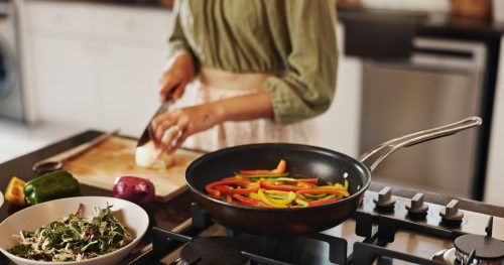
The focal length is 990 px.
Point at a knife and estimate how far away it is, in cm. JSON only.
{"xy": [148, 137], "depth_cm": 187.8}
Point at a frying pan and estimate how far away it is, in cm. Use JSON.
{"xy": [296, 167], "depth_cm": 165.0}
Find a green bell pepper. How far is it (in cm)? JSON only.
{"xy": [51, 187], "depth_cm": 167.0}
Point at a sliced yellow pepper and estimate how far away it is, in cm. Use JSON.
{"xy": [269, 200], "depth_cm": 152.1}
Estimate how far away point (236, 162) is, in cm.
164.0
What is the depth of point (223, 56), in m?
2.154
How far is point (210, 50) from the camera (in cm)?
216.1
